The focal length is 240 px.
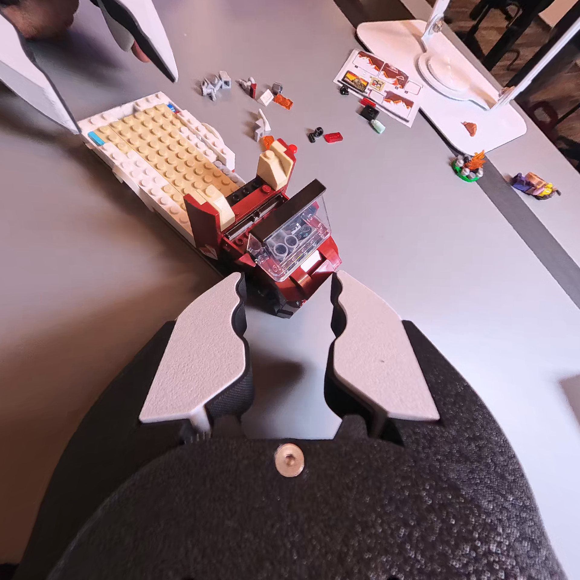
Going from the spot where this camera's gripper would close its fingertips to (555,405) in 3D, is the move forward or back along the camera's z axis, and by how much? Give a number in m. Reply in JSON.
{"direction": "forward", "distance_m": 0.046}

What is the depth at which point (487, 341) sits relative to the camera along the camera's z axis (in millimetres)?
195

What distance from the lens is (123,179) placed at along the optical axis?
5.87 inches

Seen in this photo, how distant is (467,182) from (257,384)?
0.295 m

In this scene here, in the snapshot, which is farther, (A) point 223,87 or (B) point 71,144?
(A) point 223,87

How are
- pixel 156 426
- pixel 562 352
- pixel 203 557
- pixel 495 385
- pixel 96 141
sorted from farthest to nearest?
pixel 562 352 → pixel 495 385 → pixel 96 141 → pixel 156 426 → pixel 203 557

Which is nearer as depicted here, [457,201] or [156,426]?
[156,426]

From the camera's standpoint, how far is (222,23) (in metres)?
0.249

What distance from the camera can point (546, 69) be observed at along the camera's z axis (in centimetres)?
143.2

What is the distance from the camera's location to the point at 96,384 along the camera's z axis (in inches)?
4.93

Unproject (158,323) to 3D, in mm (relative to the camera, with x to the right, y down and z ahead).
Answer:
(-77, 19, 142)

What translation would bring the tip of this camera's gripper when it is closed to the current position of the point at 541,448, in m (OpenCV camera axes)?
(0.180, 0.122, 0.030)

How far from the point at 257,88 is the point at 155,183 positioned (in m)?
0.157

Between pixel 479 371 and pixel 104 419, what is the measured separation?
0.228 meters

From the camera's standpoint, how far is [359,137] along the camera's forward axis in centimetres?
24.1

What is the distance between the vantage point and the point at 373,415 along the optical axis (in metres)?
0.064

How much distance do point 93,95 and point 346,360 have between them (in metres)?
0.258

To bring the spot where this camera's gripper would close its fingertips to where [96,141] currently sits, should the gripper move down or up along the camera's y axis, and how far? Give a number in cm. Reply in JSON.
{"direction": "up", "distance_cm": 8.2}

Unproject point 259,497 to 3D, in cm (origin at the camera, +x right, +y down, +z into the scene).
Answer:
(-0.6, 3.8, 4.5)

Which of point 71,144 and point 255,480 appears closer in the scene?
point 255,480

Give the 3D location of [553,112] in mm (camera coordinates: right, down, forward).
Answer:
(1457, -982, 1347)

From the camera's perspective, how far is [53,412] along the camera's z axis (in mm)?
117

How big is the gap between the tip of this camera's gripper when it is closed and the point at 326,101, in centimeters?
21.4

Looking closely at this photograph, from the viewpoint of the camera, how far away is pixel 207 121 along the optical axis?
0.660 feet

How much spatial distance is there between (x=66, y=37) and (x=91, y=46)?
1.8 cm

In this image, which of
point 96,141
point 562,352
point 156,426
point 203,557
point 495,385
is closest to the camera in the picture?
point 203,557

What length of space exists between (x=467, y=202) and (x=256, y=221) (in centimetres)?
23.6
